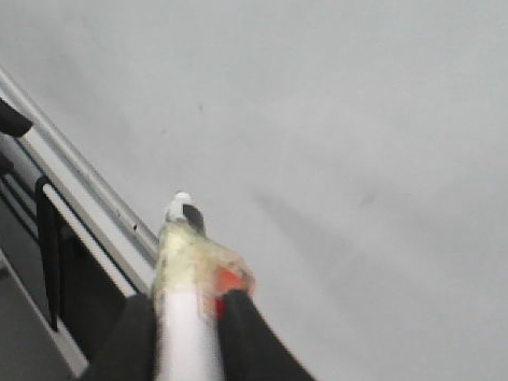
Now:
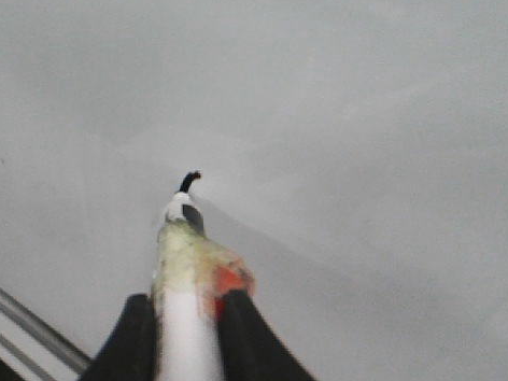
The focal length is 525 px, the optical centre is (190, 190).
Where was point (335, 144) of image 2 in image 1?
out of view
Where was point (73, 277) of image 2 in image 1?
[242, 235]
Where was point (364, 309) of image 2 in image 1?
out of view
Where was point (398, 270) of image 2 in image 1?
out of view
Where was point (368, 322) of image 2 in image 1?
out of view
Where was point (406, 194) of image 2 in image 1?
out of view
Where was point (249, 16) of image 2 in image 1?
out of view
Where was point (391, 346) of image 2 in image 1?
out of view
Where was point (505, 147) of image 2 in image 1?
out of view
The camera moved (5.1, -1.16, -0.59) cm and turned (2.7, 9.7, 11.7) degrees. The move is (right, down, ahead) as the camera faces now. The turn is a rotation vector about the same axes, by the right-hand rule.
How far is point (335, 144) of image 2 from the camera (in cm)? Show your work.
In image 1: out of view, so can't triangulate
Depth by eye ≈ 15.3 cm
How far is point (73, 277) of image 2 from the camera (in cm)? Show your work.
In image 1: (242, 235)
Lens distortion: small
Without the rotation = (242, 235) rotated by (-2.7, -9.7, -11.7) degrees = (164, 257)
Shift in x = 164 - 73 = 91 px
Pixels from centre = 164 - 190 = -26 px
Depth = (focal length * move right - pixels from centre * move ahead) / shift = (525 * 5.1 - (-26) * (-0.59)) / 91 = (2677.5 - 15.34) / 91 = 2662.16 / 91 = 29.3 cm
